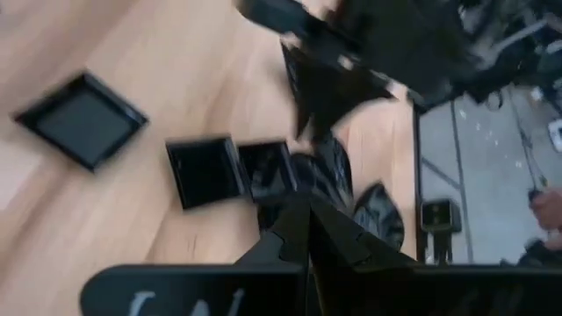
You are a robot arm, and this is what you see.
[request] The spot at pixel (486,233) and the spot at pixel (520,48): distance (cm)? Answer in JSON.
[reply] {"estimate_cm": 209.2}
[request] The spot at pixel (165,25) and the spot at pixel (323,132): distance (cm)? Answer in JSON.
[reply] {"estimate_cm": 20.2}
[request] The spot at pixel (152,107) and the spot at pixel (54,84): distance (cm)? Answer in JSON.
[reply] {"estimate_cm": 7.1}
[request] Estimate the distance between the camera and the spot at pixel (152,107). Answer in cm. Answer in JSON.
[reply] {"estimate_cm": 25.8}
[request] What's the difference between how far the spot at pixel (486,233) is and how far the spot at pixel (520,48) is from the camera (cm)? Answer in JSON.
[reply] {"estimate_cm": 159.4}
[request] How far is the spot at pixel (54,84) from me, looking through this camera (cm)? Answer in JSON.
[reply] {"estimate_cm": 22.0}
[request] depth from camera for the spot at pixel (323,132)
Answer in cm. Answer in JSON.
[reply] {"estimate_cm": 24.7}
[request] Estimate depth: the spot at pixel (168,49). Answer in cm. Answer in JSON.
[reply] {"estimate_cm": 28.7}
